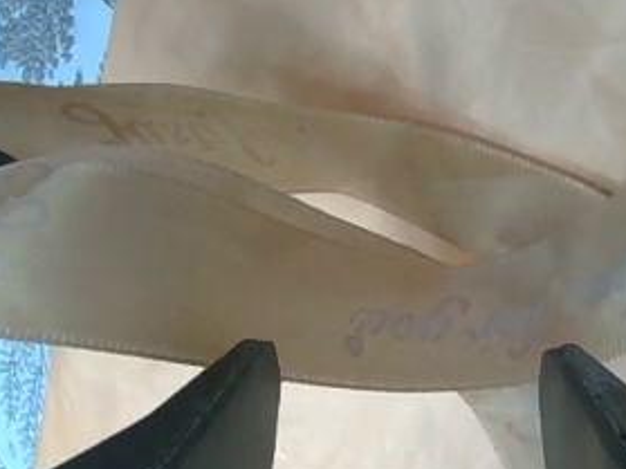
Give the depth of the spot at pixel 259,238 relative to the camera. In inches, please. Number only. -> 6.1
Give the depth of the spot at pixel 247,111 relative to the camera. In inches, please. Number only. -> 7.1
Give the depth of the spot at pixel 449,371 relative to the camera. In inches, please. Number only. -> 6.4
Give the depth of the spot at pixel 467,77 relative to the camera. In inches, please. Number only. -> 6.8
